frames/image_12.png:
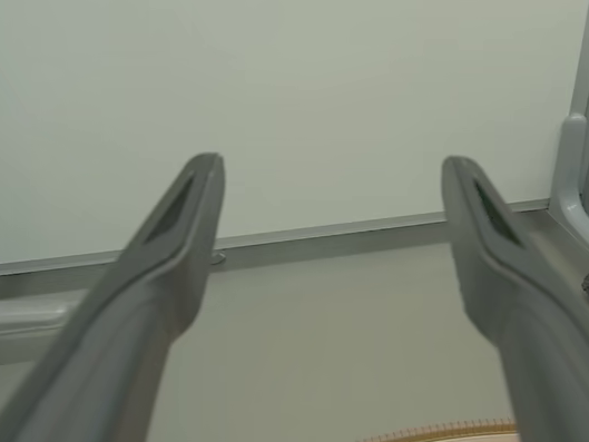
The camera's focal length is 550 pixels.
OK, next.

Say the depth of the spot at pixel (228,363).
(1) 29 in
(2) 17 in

(1) 29 in

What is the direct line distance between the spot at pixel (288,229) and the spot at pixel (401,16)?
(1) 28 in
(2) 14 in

(2) 14 in

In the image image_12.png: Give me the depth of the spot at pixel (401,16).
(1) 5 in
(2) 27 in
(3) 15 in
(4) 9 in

(2) 27 in

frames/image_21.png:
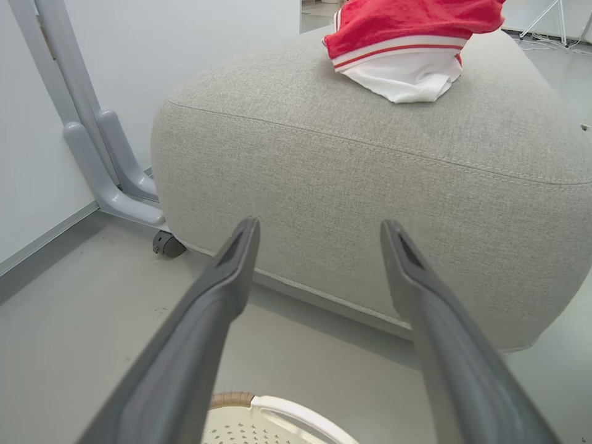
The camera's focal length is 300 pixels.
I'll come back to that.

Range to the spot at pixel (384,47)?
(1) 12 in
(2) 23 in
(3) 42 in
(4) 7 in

(1) 12 in

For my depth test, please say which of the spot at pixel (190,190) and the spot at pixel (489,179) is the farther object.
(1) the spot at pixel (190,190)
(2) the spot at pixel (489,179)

(1) the spot at pixel (190,190)

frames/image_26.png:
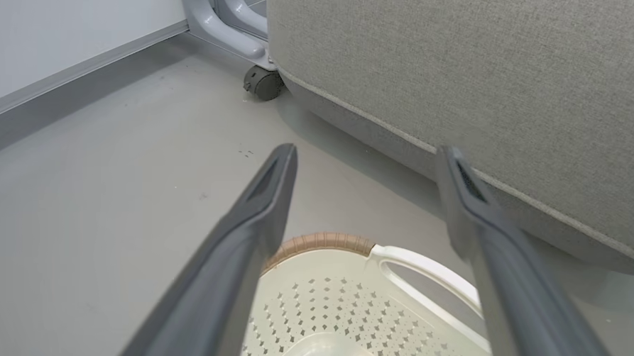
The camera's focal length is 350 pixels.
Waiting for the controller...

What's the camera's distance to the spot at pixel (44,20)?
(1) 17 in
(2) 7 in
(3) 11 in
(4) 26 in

(1) 17 in

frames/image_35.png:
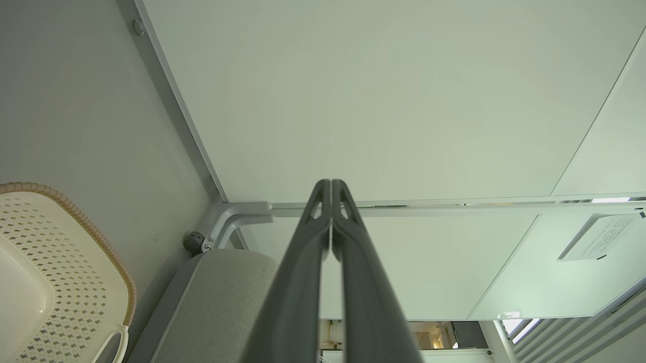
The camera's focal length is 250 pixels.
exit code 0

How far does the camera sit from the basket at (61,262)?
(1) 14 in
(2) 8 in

(1) 14 in

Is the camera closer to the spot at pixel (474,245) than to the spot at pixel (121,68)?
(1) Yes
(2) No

(2) No

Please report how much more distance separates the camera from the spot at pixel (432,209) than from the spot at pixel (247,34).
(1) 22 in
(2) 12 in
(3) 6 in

(2) 12 in

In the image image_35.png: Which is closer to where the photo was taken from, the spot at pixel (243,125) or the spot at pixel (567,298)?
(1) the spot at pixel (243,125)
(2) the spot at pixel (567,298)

(1) the spot at pixel (243,125)

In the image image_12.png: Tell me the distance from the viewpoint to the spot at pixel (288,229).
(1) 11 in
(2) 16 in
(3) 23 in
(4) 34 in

(4) 34 in

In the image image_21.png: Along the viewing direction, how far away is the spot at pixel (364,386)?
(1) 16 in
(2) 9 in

(1) 16 in

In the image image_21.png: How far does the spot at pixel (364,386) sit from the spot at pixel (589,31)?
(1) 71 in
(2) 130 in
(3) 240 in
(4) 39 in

(2) 130 in

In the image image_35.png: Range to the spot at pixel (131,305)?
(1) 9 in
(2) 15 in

(2) 15 in

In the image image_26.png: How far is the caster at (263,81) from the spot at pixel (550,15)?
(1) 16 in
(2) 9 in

(1) 16 in

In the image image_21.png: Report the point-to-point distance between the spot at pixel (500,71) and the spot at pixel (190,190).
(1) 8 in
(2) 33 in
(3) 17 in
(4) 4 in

(3) 17 in

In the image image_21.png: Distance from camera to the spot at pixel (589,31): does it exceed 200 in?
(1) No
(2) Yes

(1) No

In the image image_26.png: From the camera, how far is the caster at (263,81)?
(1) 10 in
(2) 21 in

(2) 21 in

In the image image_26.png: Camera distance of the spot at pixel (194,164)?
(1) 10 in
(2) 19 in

(2) 19 in

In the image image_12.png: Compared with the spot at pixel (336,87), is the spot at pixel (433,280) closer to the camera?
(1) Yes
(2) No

(2) No

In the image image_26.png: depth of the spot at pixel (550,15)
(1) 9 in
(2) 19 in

(1) 9 in

